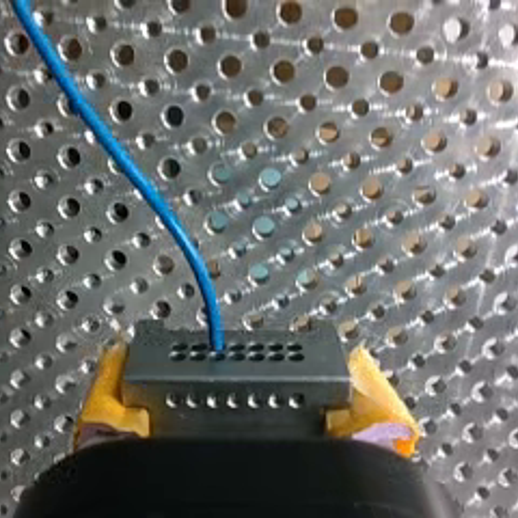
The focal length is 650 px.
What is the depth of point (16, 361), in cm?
28.9
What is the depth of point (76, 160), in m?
0.265
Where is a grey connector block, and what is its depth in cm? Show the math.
Position in the image: (257, 389)
Edge pixels: (124, 379), (348, 379)
Apparent size = 348 - 124 = 224 px
Physical size ~ 4.4 cm
Distance = focal length * physical size / apparent size = 650 * 4.4 / 224 = 12.8 cm
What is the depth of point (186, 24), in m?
0.241
